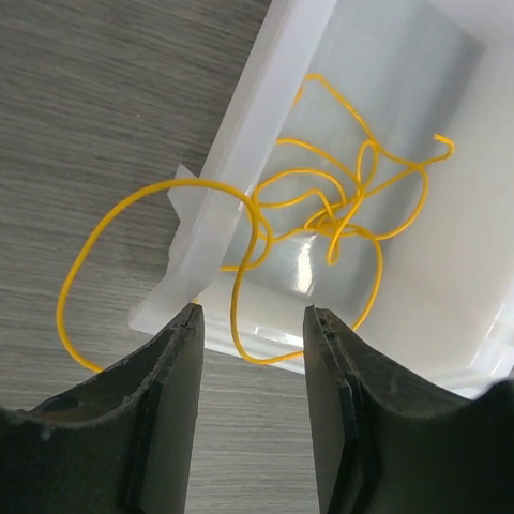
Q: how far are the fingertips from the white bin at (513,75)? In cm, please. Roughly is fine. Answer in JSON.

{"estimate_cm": 15}

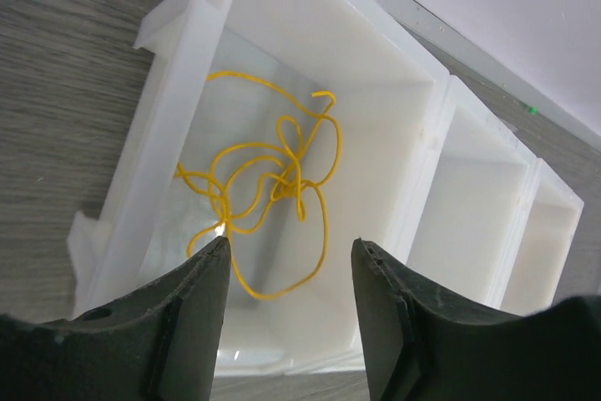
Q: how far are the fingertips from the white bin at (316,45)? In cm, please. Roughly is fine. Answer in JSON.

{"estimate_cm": 9}

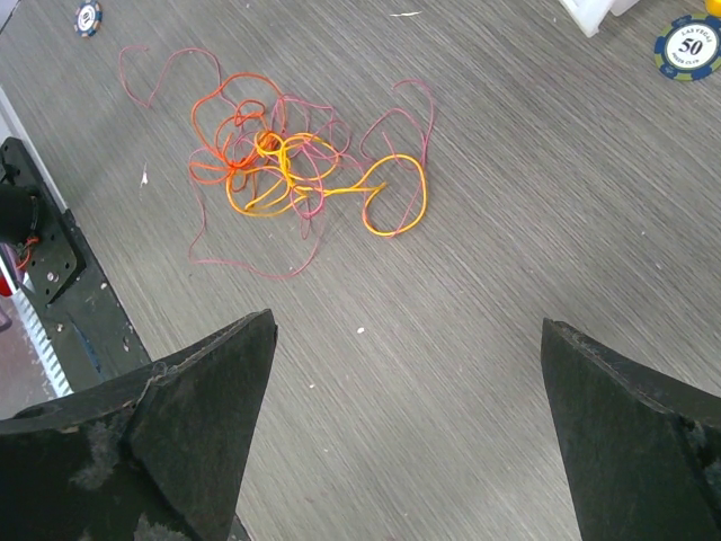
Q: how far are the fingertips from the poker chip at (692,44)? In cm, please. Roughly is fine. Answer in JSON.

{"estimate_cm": 27}

